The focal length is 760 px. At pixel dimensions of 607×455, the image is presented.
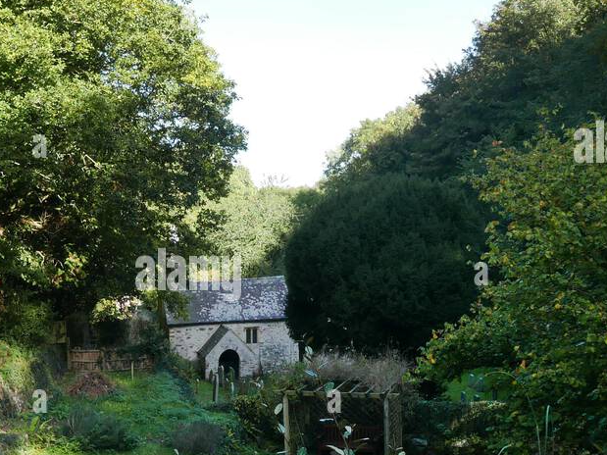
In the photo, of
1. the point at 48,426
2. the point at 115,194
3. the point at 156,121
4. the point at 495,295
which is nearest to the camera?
the point at 495,295

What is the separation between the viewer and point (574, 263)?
7.67 m

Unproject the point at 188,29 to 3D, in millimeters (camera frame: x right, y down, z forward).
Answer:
(-3303, -5549, 22025)

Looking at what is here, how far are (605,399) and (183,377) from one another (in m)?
20.1

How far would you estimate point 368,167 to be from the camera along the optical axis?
117ft

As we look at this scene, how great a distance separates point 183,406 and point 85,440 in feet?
16.2

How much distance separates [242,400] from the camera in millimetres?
15478

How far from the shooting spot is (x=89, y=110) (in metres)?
16.3

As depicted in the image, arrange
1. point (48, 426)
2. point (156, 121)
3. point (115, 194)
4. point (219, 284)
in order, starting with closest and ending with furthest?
point (48, 426) → point (115, 194) → point (156, 121) → point (219, 284)

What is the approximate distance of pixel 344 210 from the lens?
22613 mm

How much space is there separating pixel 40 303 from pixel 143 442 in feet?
20.9

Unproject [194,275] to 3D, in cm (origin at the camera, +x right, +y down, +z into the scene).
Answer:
(-540, 235, 3726)

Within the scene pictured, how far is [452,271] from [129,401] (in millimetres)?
8764

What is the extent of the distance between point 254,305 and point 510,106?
50.5 feet

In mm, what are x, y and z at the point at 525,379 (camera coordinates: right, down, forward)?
(2031, 1433, 7291)

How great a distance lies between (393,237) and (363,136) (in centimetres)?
2310

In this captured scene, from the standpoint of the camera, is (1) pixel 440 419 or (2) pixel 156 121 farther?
(2) pixel 156 121

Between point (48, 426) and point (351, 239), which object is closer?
point (48, 426)

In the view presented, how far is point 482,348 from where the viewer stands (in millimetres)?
9455

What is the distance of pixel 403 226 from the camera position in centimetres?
2137

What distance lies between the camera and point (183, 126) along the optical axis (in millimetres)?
21320

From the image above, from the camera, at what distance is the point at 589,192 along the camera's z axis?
8300 millimetres
